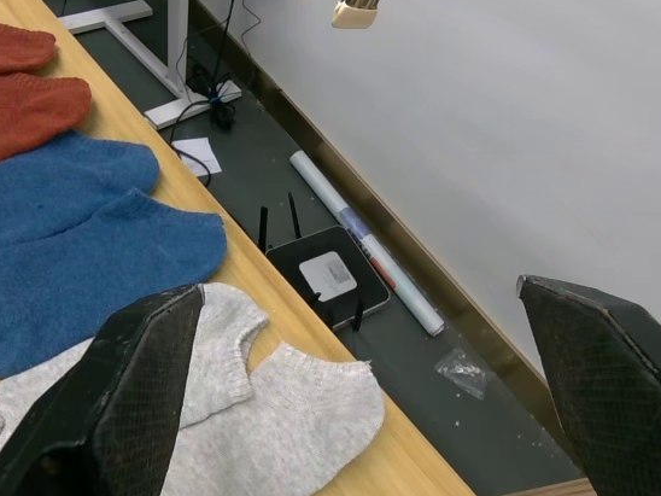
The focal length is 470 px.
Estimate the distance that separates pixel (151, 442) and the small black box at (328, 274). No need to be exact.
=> around 104 cm
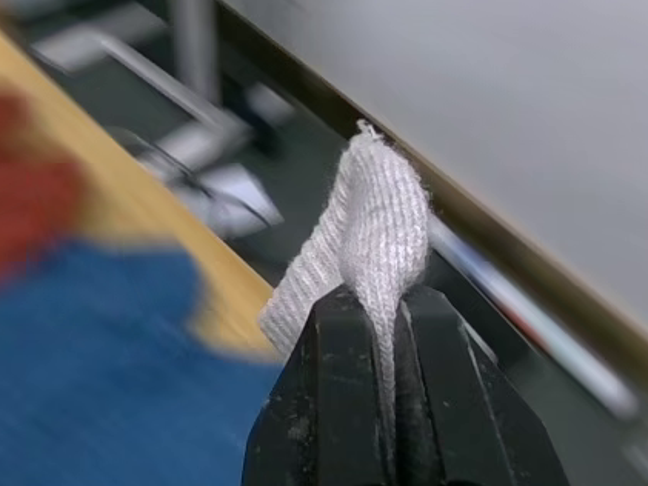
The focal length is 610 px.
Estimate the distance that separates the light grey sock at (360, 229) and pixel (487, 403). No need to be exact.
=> around 4 cm
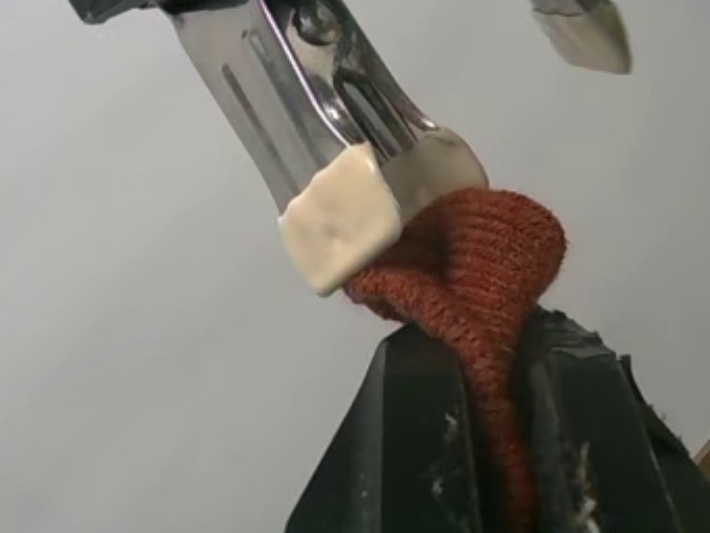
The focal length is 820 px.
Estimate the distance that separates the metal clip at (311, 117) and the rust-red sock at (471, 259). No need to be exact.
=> around 3 cm
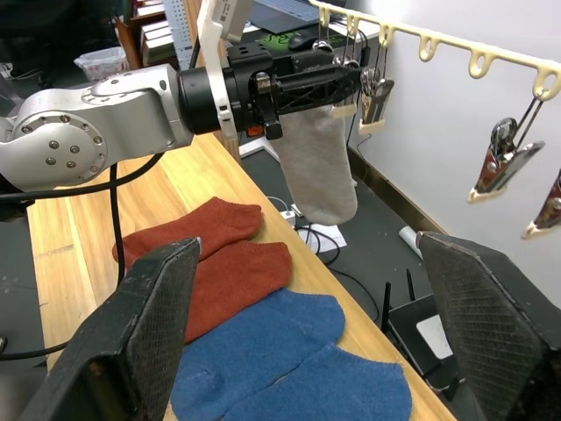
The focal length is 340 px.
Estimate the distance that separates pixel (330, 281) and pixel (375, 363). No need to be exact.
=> around 11 cm
